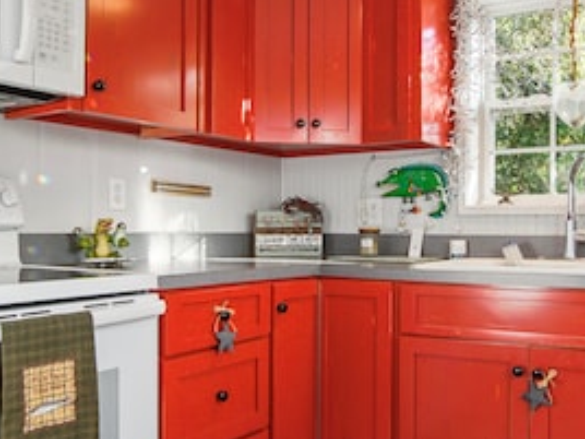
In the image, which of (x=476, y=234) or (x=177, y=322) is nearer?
(x=177, y=322)

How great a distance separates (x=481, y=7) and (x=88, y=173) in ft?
5.54

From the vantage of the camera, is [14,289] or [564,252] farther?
[564,252]

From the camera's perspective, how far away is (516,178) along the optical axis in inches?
120

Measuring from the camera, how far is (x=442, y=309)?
2.42 m

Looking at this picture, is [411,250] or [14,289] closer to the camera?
[14,289]

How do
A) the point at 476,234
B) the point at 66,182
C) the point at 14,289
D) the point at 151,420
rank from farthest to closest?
1. the point at 476,234
2. the point at 66,182
3. the point at 151,420
4. the point at 14,289

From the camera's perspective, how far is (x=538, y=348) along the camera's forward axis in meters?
2.24

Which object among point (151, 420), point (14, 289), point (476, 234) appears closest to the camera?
point (14, 289)

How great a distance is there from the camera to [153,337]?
2047 millimetres

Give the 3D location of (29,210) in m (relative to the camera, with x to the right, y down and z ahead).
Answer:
(-0.81, -0.03, 2.42)

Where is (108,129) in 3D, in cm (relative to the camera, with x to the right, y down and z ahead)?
(-64, -31, 267)

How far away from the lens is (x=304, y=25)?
2921mm

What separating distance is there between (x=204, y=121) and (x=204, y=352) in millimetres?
832

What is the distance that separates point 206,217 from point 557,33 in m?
1.58

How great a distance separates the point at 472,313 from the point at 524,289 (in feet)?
0.62

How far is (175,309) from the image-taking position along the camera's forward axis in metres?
2.14

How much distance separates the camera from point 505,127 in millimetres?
3092

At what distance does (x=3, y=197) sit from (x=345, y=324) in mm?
1168

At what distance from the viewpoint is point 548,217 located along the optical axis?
2.85m

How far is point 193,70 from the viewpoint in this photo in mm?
2581

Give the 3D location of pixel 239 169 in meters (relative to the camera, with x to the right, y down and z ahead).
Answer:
(-0.23, -0.22, 3.27)

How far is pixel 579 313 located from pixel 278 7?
1.58m
